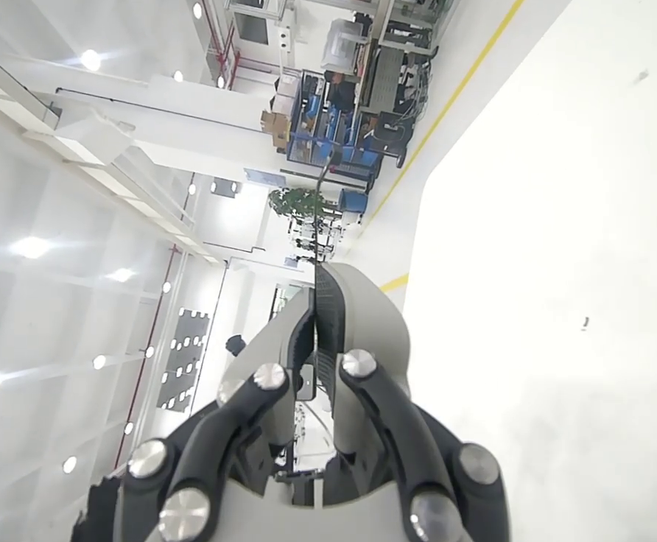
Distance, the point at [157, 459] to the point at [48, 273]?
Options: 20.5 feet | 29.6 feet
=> 20.5 feet
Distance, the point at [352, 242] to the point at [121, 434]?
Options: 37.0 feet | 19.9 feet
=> 19.9 feet
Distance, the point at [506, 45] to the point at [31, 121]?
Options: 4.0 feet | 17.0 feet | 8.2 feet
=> 17.0 feet
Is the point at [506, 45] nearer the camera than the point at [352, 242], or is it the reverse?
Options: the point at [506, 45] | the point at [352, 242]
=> the point at [506, 45]
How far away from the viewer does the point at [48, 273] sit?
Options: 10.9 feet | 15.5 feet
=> 15.5 feet
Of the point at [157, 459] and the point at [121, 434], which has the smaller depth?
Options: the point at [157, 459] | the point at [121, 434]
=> the point at [157, 459]
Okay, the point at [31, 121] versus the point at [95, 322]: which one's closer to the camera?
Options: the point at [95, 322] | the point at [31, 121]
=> the point at [31, 121]
